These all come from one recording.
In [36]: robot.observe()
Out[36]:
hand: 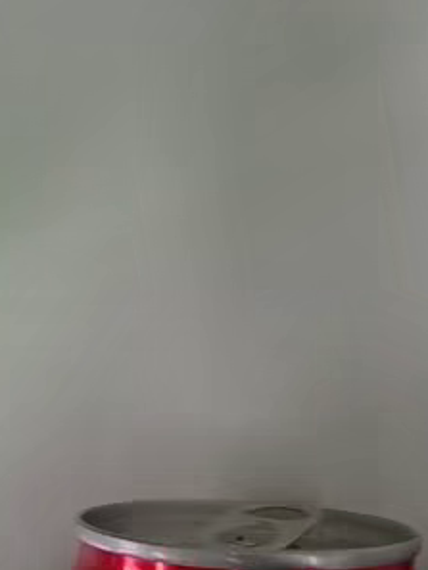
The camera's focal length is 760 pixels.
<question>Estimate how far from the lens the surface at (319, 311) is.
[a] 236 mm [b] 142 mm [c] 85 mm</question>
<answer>b</answer>
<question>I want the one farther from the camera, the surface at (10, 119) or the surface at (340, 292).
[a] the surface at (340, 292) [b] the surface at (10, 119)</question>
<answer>b</answer>
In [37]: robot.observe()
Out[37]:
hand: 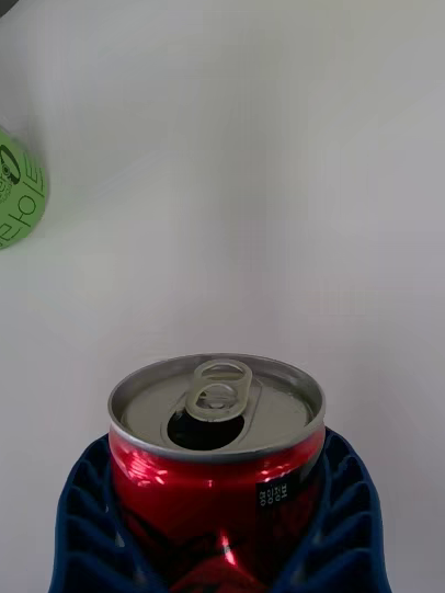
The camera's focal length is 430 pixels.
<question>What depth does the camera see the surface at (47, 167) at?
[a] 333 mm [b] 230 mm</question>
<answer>b</answer>
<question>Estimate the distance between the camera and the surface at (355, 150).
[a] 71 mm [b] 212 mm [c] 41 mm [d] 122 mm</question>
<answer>b</answer>
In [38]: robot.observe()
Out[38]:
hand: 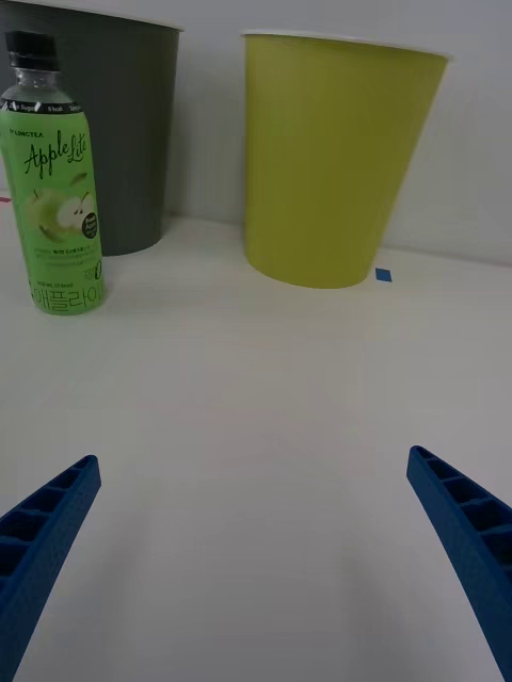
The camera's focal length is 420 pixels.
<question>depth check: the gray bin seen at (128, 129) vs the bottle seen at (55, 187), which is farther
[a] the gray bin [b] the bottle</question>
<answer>a</answer>
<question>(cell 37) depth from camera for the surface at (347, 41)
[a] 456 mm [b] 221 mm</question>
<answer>b</answer>
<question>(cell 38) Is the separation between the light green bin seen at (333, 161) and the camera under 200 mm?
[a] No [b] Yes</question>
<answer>a</answer>
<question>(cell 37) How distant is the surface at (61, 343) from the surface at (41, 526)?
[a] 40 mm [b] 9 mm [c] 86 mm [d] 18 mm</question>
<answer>c</answer>
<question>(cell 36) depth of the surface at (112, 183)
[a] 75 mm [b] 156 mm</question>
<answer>b</answer>
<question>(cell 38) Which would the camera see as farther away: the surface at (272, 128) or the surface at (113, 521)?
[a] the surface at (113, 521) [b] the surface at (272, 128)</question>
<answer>b</answer>
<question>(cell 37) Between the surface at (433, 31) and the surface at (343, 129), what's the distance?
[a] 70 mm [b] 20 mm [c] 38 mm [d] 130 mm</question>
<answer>a</answer>
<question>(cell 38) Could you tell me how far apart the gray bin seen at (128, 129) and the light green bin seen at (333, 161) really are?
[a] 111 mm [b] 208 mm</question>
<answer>b</answer>
